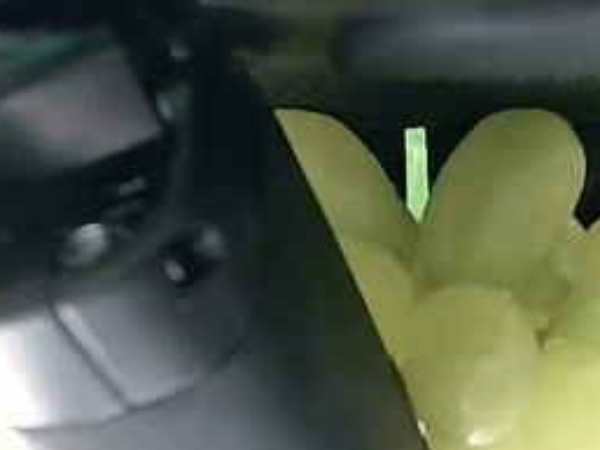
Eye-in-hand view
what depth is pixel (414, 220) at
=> It's roughly 11.2 centimetres from the lens.
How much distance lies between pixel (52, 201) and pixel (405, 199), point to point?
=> Around 6.9 centimetres, point to point.
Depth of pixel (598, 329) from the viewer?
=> I'd estimate 9.9 centimetres.
